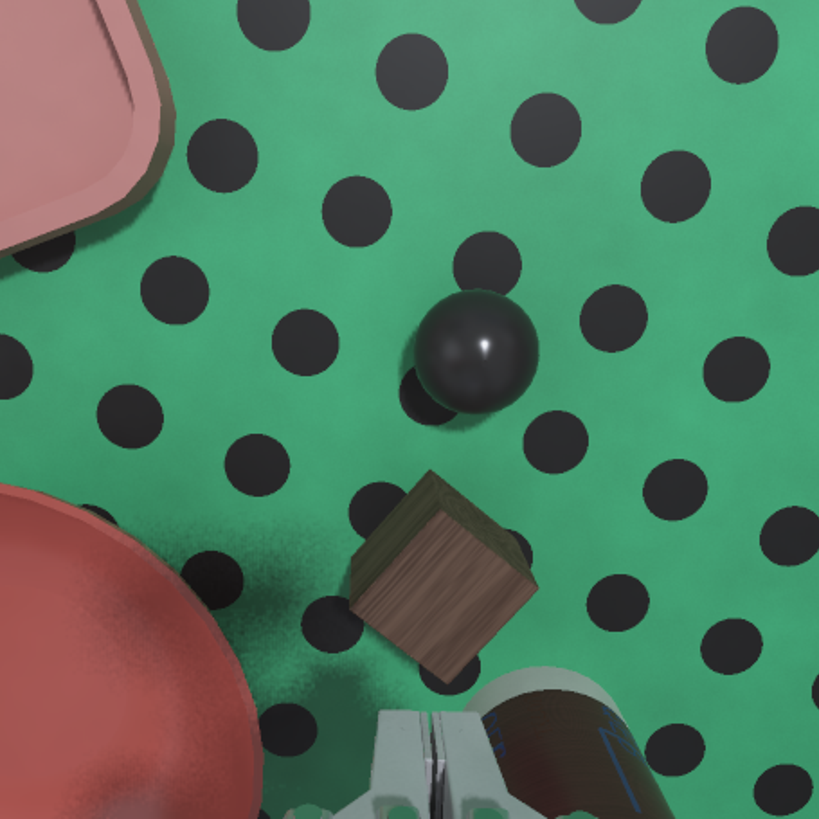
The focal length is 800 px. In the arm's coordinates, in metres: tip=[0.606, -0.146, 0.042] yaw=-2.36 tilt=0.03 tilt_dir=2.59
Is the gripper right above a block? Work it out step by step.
Block: at (440, 578)
Going straight down, the gripper lands at: (406, 580)
Error right in the picture: about 0.011 m
Error up in the picture: about 0.001 m
Picture right, in the arm's axes = (cos(yaw), sin(yaw)) = (cos(-2.36), sin(-2.36)) = (-0.710, -0.704)
Picture up, in the arm's axes = (-sin(yaw), cos(yaw)) = (0.704, -0.710)
Move = error right * picture right + error up * picture up = 0.011 * (-0.710, -0.704) + 0.001 * (0.704, -0.710) = (-0.007, -0.008) m
Target = tip + move = (0.606, -0.146) + (-0.007, -0.008) = (0.599, -0.154) m
Length of the move = sqrt((-0.007)^2 + (-0.008)^2) = 0.011 m
Lined up (within 0.02 m)? 0.011 < 0.02, so yes
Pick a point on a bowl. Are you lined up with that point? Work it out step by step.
Bowl: at (6, 665)
Going straight down, the gripper lands at: (406, 580)
Error right in the picture: about -0.142 m
Error up in the picture: about -0.055 m
Picture right, in the arm's axes = (cos(yaw), sin(yaw)) = (cos(-2.36), sin(-2.36)) = (-0.710, -0.704)
Picture up, in the arm's axes = (-sin(yaw), cos(yaw)) = (0.704, -0.710)
Move = error right * picture right + error up * picture up = -0.142 * (-0.710, -0.704) + (-0.055) * (0.704, -0.710) = (0.062, 0.139) m
Target = tip + move = (0.606, -0.146) + (0.062, 0.139) = (0.668, -0.007) m
Length of the move = sqrt(0.062^2 + 0.139^2) = 0.152 m
Lined up (within 0.02 m)? 0.152 >= 0.02, so no
